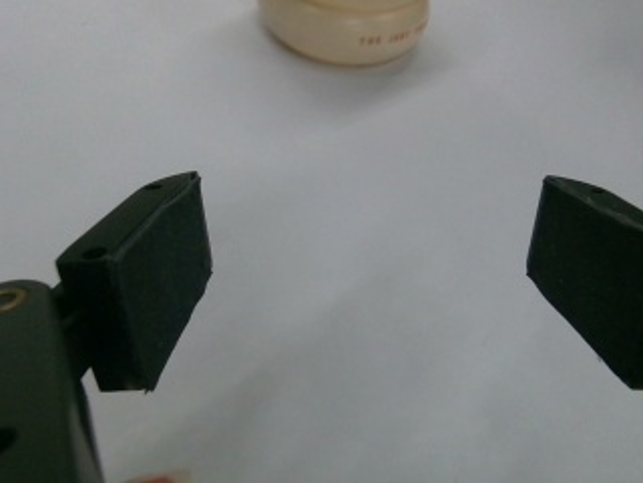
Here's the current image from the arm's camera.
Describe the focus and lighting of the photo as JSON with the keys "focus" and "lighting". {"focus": "slightly soft", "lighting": "dim and diffuse"}
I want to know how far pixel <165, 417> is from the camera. 13.6 centimeters.
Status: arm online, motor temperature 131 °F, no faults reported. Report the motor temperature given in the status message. 131 °F
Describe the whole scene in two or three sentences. Two dark gripper fingers reach in from the left and right over a plain, pale surface, with nothing held between them. A rounded cream-coloured object with small reddish lettering is partly visible at the top edge. A small blurry patch of orange or pinkish colour shows at the bottom edge.
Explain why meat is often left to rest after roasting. Resting helps the meat hold on to its juices when it is cut.
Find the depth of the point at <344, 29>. 22.6 centimeters.
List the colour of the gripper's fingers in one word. Black
